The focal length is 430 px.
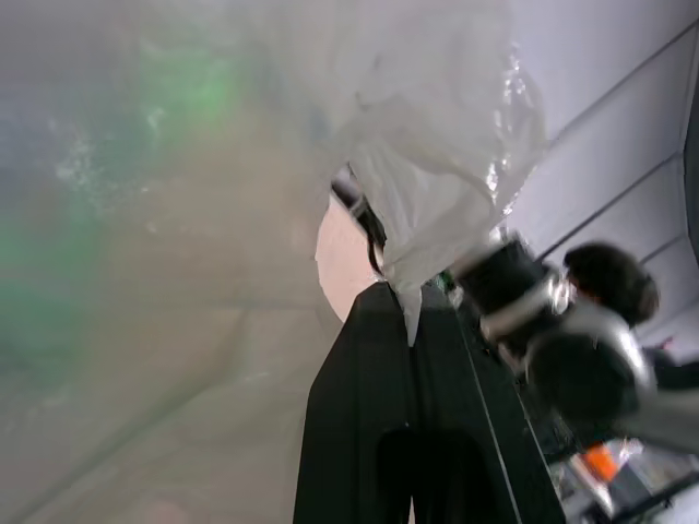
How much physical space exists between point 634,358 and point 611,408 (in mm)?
43

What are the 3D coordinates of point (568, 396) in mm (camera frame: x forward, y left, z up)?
(251, -128, -77)

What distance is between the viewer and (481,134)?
0.090 meters

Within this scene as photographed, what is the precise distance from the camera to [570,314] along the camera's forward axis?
0.256 m

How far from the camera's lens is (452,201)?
84 mm

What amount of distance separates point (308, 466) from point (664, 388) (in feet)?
1.032

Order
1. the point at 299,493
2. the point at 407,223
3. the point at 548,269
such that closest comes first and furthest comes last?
1. the point at 299,493
2. the point at 407,223
3. the point at 548,269

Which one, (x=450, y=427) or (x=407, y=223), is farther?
(x=407, y=223)

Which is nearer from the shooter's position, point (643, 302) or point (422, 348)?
point (422, 348)

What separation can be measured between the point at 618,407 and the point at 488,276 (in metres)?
0.111

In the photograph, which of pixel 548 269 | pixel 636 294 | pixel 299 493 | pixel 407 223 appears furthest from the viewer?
pixel 636 294

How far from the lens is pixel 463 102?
9.3 centimetres

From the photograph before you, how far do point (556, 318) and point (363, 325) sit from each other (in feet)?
0.733

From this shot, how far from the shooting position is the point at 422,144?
90 millimetres

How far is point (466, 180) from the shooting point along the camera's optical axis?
8.5cm

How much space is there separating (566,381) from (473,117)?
21.6cm

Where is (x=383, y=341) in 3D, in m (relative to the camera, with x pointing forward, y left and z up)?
(0.069, -0.005, -0.012)

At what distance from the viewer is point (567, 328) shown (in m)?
0.254

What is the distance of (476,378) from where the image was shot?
0.201 feet

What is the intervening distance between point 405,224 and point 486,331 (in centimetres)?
21.8

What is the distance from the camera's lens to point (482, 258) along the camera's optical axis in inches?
9.75

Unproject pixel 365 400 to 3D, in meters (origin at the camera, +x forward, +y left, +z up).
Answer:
(0.061, -0.002, -0.019)
